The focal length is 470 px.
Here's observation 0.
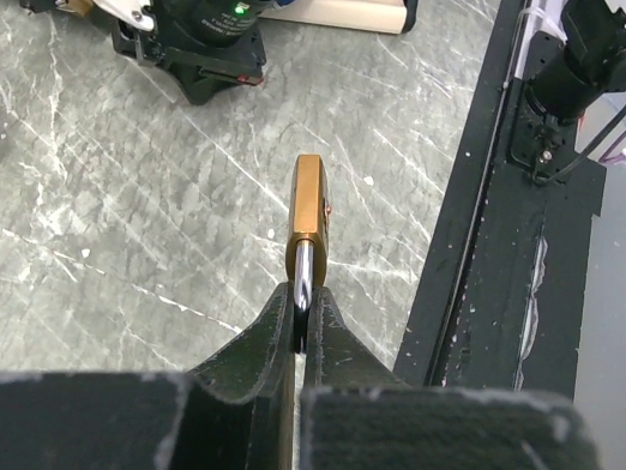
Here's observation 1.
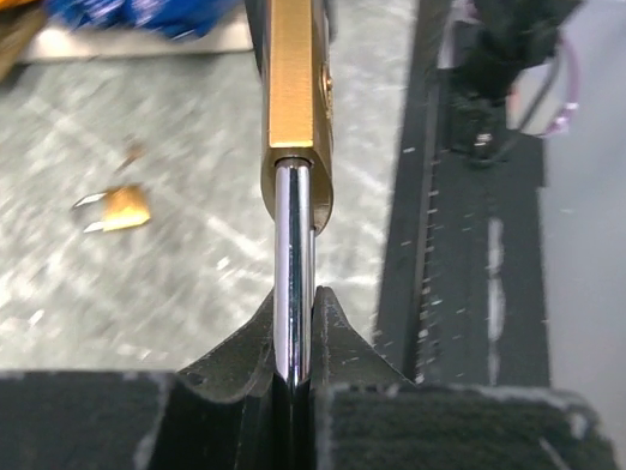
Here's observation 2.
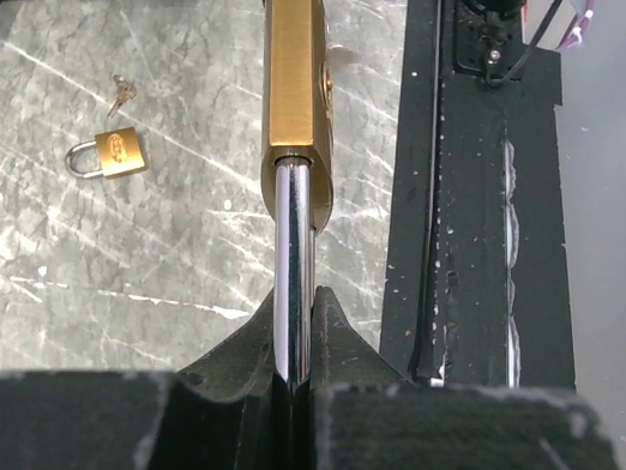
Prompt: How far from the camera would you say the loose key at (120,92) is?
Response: about 40 cm

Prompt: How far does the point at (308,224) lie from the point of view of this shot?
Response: about 9 cm

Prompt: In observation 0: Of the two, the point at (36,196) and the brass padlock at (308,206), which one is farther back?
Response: the point at (36,196)

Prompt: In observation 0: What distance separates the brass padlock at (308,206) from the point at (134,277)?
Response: about 26 cm

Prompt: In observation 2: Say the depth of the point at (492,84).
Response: about 44 cm

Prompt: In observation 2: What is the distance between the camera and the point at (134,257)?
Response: about 36 cm

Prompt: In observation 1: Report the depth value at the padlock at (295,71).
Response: about 9 cm

